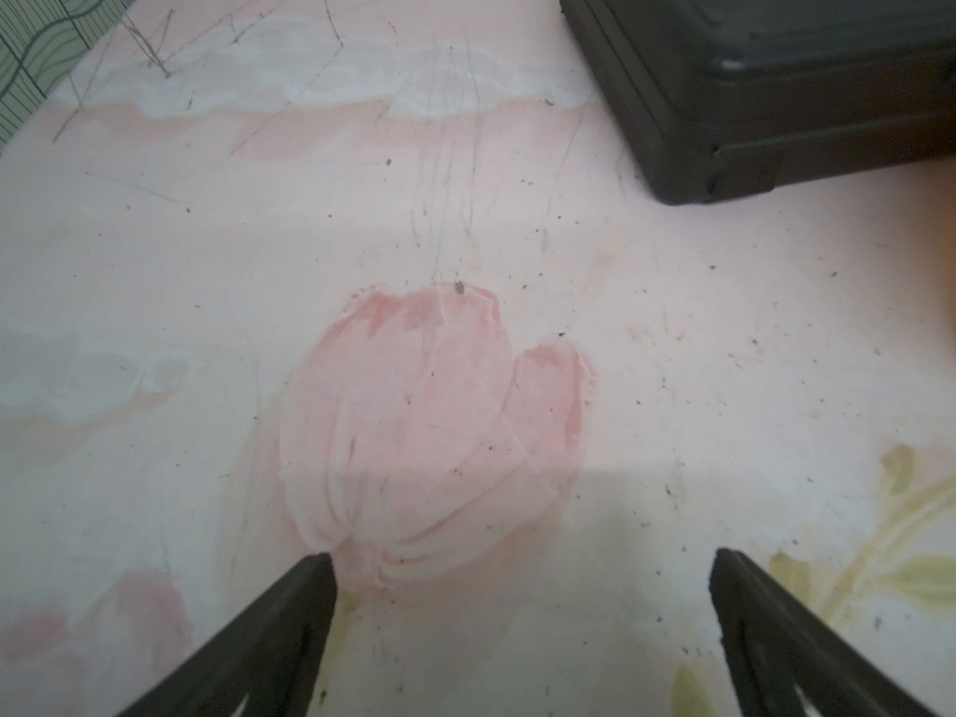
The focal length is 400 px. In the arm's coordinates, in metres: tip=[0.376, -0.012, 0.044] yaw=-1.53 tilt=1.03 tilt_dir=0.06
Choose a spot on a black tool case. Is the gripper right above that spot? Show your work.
Black tool case: pixel (759, 95)
Spot straight below the gripper: (526, 586)
Offset right in the image ≈ 0.085 m
Offset up in the image ≈ 0.139 m
Image right, in the arm's axes = (cos(yaw), sin(yaw)) = (cos(-1.53), sin(-1.53)) = (0.041, -0.999)
Image up, in the arm's axes = (-sin(yaw), cos(yaw)) = (0.999, 0.041)
Move = offset right × image right + offset up × image up = 0.085 × (0.041, -0.999) + 0.139 × (0.999, 0.041) = (0.142, -0.079) m
New position = tip + move = (0.376, -0.012) + (0.142, -0.079) = (0.518, -0.091) m
Distance to move = √(0.142² + (-0.079)²) = 0.162 m
Lined up (within 0.02 m)? 0.162 ≥ 0.02, so no
